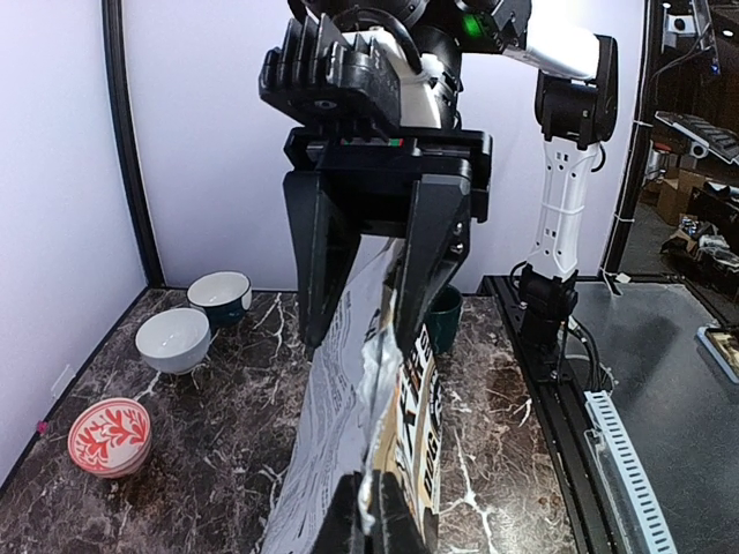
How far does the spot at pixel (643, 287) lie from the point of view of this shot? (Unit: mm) Roughly 746 millimeters.
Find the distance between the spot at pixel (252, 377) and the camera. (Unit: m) Roughly 0.554 meters.
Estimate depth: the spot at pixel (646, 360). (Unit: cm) Roughly 54.8 centimeters.
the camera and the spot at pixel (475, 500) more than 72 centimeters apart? Nope.
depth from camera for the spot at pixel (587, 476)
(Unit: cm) Roughly 39.0 centimeters.
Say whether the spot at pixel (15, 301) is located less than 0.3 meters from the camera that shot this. Nope.
